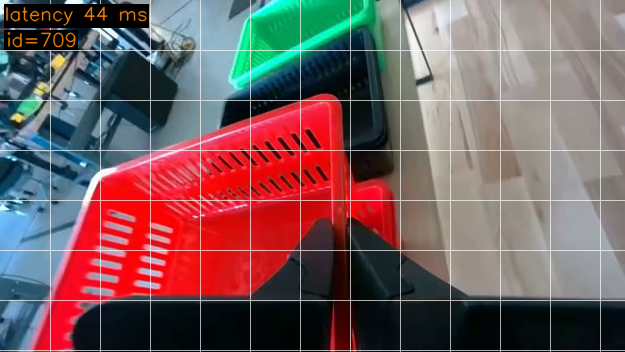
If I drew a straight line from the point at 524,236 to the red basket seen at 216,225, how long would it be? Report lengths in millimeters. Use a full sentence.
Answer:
The estimated distance from the red basket seen at 216,225 to the point at 524,236 is 292 millimeters.
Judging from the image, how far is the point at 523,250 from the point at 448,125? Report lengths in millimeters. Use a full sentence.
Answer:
The distance from the point at 523,250 to the point at 448,125 is 179 millimeters.
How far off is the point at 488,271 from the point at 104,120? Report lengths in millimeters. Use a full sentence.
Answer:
Taking depth into account, the point at 104,120 and the point at 488,271 are 4174 millimeters apart.
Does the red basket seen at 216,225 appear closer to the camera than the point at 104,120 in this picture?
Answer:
yes
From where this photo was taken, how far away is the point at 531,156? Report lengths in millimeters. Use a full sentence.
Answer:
From the viewpoint of this photo, the point at 531,156 is 339 millimeters away.
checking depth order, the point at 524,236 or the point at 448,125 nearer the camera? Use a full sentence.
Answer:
Of the point at 524,236 and the point at 448,125, the shallower in depth is the point at 524,236.
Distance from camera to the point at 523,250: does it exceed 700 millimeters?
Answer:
no
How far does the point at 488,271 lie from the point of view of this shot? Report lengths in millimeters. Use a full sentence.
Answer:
From the viewpoint of this photo, the point at 488,271 is 311 millimeters away.
